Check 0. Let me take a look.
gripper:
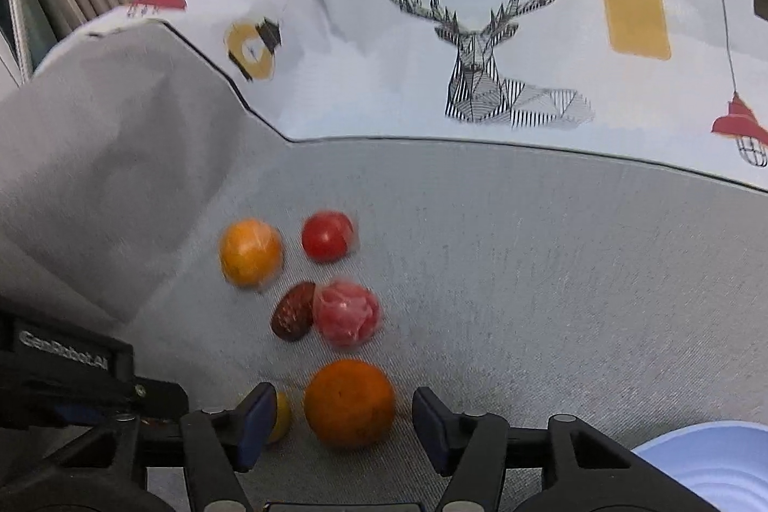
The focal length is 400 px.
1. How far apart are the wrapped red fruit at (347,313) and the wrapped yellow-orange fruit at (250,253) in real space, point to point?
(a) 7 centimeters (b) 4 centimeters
(a) 7 centimeters
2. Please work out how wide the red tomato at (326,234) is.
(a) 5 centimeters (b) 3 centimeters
(b) 3 centimeters
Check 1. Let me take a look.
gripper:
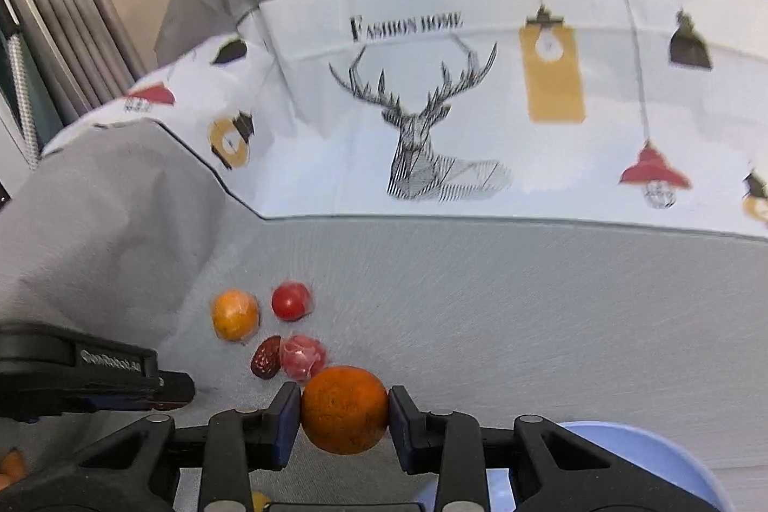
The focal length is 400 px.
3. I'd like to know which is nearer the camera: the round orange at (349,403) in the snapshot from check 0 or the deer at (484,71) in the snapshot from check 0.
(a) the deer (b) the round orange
(b) the round orange
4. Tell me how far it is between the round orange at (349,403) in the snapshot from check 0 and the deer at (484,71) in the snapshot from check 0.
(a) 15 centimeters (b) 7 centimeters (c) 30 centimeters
(c) 30 centimeters
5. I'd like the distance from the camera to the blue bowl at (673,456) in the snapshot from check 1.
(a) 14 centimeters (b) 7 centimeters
(a) 14 centimeters
